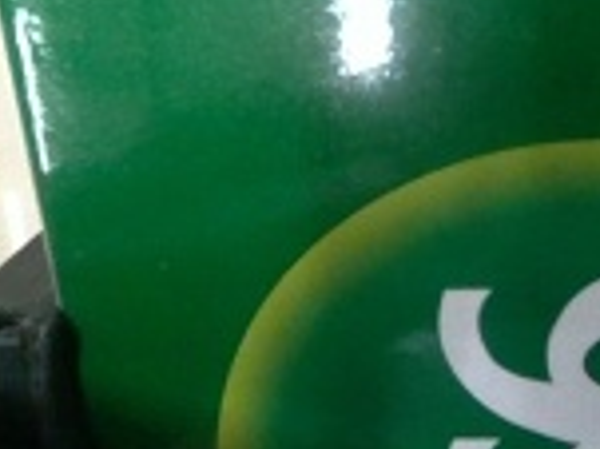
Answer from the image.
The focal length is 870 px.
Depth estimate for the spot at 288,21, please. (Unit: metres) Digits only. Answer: 0.061
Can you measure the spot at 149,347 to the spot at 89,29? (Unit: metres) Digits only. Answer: 0.026
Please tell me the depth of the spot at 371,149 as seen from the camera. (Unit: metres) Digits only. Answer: 0.063
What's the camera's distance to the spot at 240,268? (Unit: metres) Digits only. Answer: 0.069
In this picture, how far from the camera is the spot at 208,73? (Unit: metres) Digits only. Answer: 0.064
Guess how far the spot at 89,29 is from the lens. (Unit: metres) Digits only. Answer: 0.065
